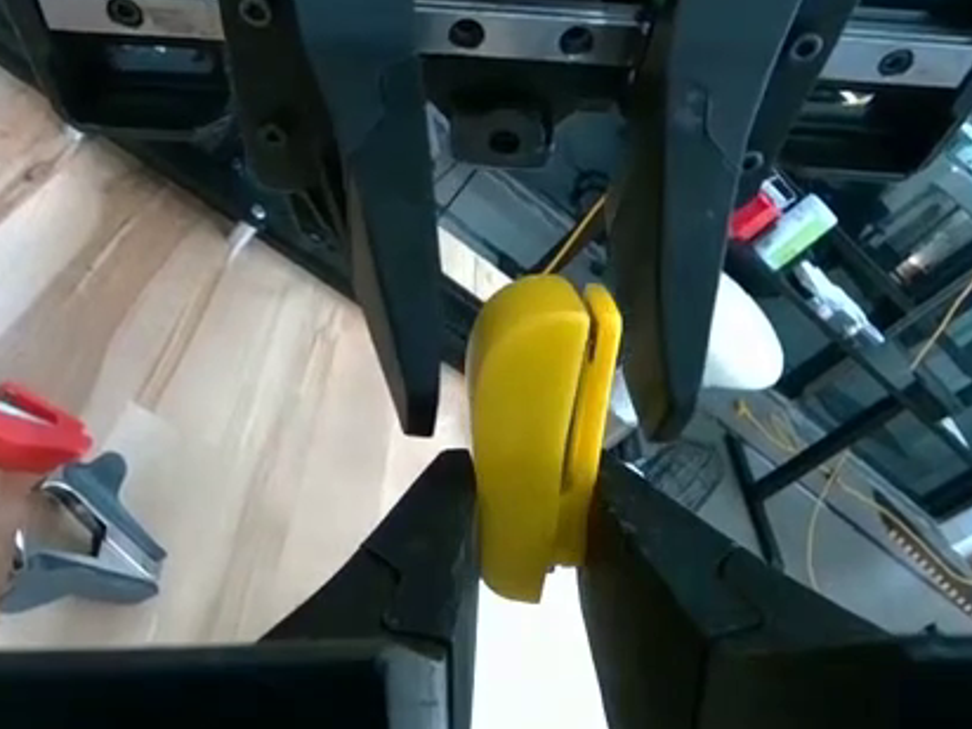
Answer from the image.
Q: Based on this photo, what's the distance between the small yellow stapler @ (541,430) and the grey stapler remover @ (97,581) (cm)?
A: 22cm
